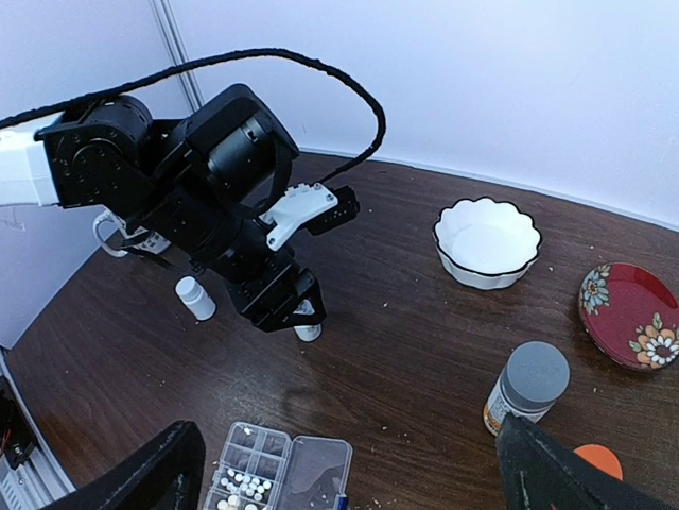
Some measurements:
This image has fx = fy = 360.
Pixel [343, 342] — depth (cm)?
It's 40.2 centimetres away.
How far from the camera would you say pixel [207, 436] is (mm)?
341 millimetres, roughly.
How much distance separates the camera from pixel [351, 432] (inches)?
About 12.9 inches from the camera.
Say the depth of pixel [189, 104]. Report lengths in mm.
Maybe 803 millimetres.
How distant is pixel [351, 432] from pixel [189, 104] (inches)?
My estimate is 32.7 inches.
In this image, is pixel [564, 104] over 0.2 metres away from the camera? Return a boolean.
True
